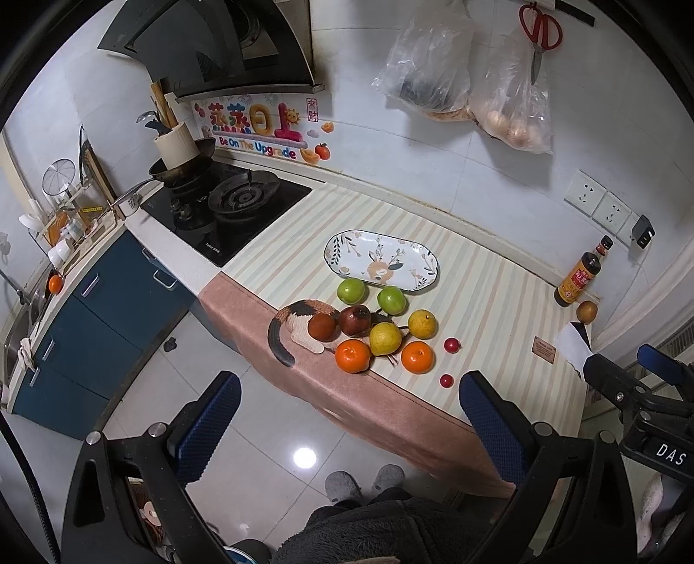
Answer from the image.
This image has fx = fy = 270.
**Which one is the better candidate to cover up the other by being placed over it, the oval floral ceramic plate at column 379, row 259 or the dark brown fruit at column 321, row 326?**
the oval floral ceramic plate

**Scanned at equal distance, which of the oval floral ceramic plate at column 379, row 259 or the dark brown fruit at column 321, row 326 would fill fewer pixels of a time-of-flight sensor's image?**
the dark brown fruit

